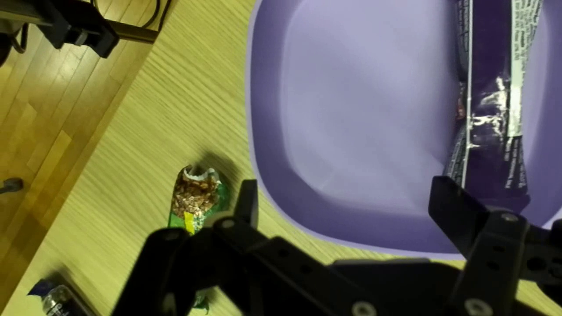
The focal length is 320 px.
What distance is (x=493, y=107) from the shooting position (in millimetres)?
158

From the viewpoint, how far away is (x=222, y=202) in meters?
0.238

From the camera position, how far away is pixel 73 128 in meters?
1.227

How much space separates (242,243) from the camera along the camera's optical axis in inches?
3.93

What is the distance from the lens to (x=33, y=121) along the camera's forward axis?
1274mm

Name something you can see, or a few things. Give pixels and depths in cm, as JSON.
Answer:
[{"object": "glossy dark purple wrapper", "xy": [489, 101], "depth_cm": 15.8}]

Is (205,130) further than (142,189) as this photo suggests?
No

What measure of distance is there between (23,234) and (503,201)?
1.820 m

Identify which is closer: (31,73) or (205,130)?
(205,130)

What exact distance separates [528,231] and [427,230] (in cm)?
10.3

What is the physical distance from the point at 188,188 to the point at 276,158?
0.228 feet

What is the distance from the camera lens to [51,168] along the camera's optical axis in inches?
51.19

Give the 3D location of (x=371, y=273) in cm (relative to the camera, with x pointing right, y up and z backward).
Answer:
(2.4, -3.3, -8.9)

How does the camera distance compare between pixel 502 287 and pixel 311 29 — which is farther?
pixel 311 29

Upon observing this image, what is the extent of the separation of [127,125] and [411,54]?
22.2 centimetres

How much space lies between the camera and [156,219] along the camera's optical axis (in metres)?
0.278

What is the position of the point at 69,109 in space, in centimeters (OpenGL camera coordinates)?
(-81.4, 17.2, -121.4)

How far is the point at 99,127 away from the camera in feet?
3.912
